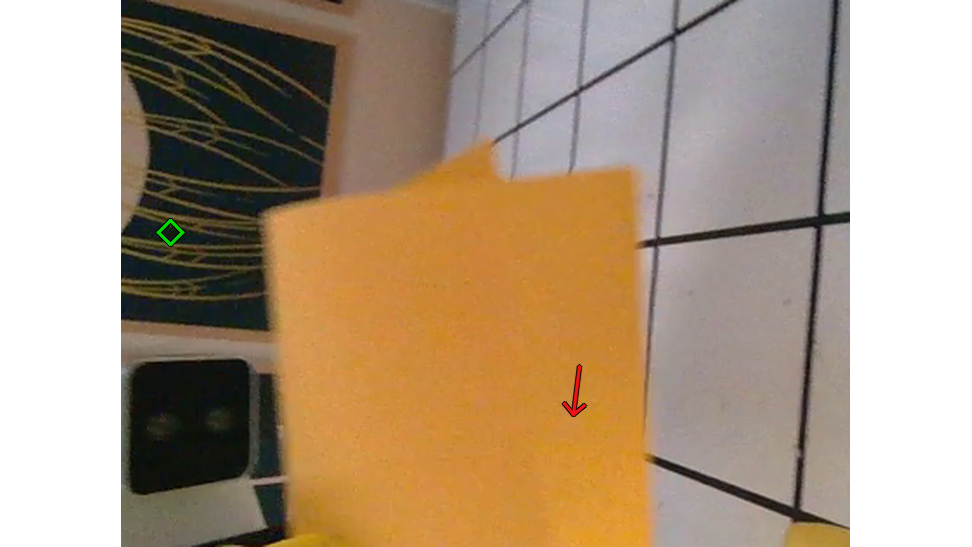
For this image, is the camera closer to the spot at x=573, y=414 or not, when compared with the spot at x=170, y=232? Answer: Yep.
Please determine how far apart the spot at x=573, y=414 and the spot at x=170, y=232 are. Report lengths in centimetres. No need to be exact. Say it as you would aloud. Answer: Sixty-four centimetres.
